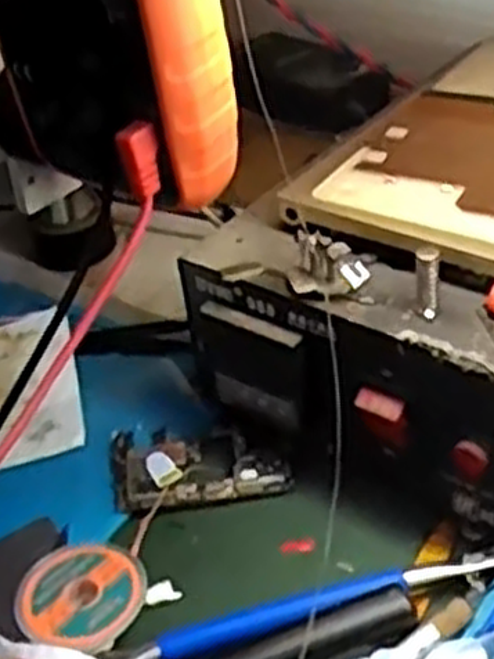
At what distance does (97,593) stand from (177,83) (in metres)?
0.183

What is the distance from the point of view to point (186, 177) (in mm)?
329

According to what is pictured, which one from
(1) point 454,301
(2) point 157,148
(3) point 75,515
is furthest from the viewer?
(3) point 75,515

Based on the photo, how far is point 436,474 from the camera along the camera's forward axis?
1.233 feet

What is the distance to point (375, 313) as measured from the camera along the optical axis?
363 millimetres

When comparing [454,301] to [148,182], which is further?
[454,301]

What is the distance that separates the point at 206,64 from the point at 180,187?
0.042 metres

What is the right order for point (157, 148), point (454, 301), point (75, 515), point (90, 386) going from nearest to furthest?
1. point (157, 148)
2. point (454, 301)
3. point (75, 515)
4. point (90, 386)

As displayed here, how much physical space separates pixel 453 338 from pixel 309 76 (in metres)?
0.306

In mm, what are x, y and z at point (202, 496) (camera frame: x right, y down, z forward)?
(-18, 68, 419)

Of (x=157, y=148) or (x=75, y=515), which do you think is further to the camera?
(x=75, y=515)

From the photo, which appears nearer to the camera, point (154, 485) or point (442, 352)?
point (442, 352)

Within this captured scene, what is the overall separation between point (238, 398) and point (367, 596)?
100mm

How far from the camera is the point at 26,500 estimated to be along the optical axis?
42.6 cm

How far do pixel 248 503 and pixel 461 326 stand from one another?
0.400 feet

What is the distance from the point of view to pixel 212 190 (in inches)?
13.50

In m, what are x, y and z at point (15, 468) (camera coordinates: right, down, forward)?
(-0.099, 0.059, 0.439)

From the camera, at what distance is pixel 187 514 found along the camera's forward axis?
1.363ft

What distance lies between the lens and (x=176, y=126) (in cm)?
31.2

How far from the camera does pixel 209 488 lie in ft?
1.373

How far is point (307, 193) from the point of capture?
40.6 cm

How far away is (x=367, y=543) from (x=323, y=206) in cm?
13.2

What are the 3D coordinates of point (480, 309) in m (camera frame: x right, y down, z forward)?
(0.083, -0.007, 0.357)
